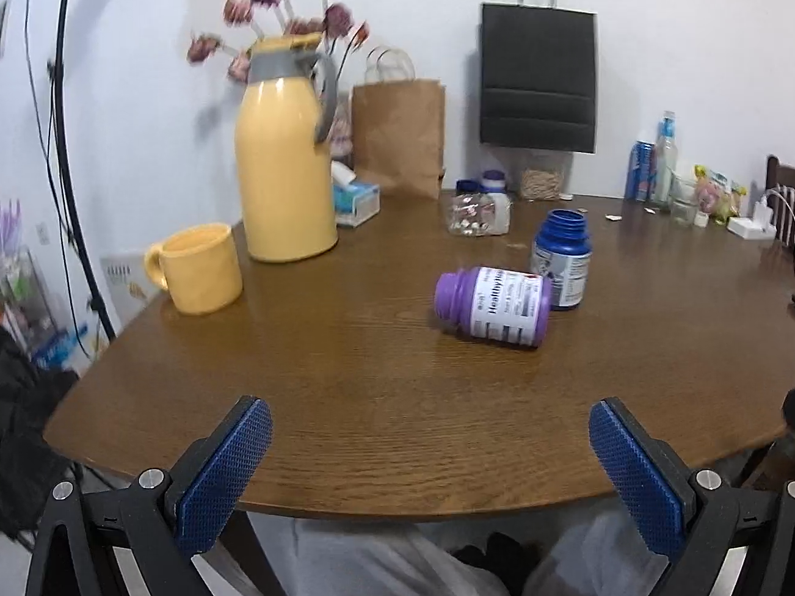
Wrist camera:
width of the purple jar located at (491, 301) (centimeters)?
about 6.0 centimeters
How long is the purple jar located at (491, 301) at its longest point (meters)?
about 0.099 meters
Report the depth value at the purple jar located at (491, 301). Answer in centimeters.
about 30.8 centimeters
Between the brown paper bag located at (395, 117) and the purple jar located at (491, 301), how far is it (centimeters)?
about 59.6 centimeters
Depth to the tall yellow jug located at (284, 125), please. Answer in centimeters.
about 41.2 centimeters
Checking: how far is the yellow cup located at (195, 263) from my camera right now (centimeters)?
about 34.7 centimeters
